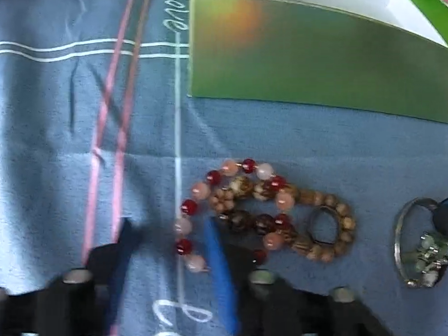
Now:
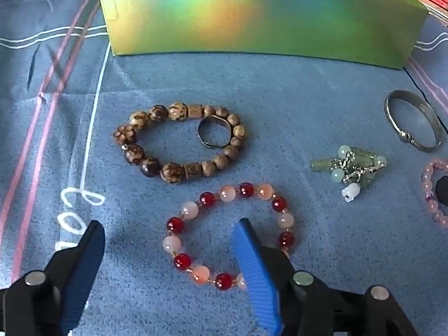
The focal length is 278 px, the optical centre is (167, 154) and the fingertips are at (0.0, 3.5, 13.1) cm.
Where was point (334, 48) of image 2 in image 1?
[412, 106]
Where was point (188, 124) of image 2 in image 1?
[296, 213]
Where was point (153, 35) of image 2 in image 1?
[244, 79]
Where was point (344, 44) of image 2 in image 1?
[421, 103]
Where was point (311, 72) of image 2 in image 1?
[398, 140]
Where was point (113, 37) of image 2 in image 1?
[194, 75]
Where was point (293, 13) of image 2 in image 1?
[386, 71]
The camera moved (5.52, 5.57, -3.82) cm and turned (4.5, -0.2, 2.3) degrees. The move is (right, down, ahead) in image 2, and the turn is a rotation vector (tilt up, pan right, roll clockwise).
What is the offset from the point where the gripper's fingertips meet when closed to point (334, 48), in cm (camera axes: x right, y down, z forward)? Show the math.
Match in image 1: (412, 106)
Lens distortion: too large to triangulate
Estimated depth ≈ 18.4 cm
Right of the camera ≈ 13.6 cm
Down from the camera ≈ -8.7 cm
From the fingertips = (right, down, depth) - fingertips = (13.6, -8.7, 18.4) - (0.0, 3.5, 13.1) = (13.6, -12.2, 5.3) cm
Between the fingers? no
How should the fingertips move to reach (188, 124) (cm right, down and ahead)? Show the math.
Match in image 1: (296, 213)
Lens distortion: too large to triangulate
Estimated depth ≈ 16.4 cm
Right of the camera = (x - centre x) * depth / focal length = (188 - 167) * 16.4 / 278 = 1.2 cm
Down from the camera = (y - centre y) * depth / focal length = (124 - 154) * 16.4 / 278 = -1.8 cm
From the fingertips = (right, down, depth) - fingertips = (1.2, -1.8, 16.4) - (0.0, 3.5, 13.1) = (1.2, -5.3, 3.3) cm
Between the fingers? no
